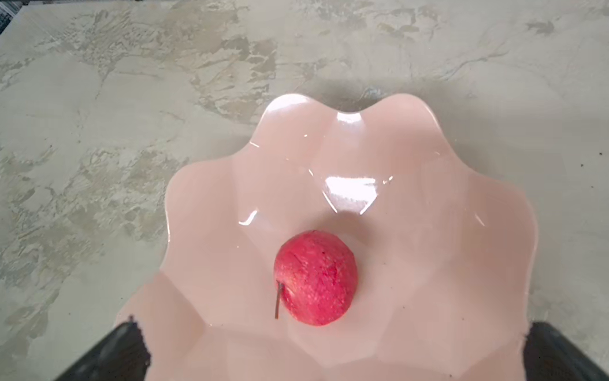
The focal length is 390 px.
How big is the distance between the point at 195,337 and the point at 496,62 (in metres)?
0.31

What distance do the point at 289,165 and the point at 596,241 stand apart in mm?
218

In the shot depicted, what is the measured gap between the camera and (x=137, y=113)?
0.43m

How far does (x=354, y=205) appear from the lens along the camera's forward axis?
0.990 ft

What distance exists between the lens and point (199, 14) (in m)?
0.47

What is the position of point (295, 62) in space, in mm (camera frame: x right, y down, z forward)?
(-9, -125, 394)

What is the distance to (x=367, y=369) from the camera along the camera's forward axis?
26.2 centimetres

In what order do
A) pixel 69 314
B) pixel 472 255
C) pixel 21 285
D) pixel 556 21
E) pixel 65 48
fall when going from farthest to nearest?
1. pixel 65 48
2. pixel 21 285
3. pixel 69 314
4. pixel 556 21
5. pixel 472 255

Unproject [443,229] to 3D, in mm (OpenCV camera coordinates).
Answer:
(92, 23, 256)

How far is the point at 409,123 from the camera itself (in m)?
0.26

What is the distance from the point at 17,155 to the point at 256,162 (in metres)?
0.33

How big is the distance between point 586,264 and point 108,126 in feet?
1.49

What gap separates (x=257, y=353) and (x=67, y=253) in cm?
21.9

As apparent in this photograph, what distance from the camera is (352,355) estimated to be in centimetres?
27.1

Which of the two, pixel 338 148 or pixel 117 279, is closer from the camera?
pixel 338 148

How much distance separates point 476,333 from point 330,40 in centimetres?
28.5

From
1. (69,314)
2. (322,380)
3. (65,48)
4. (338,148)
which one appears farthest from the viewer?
(65,48)

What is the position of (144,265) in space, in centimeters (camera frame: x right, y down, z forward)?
(-13.4, 5.7, 35.7)

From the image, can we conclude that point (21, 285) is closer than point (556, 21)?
No

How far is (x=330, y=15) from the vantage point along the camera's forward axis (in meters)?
0.41

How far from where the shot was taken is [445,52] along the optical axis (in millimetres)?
343

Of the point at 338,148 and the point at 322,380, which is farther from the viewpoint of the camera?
the point at 338,148

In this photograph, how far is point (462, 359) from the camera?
226mm
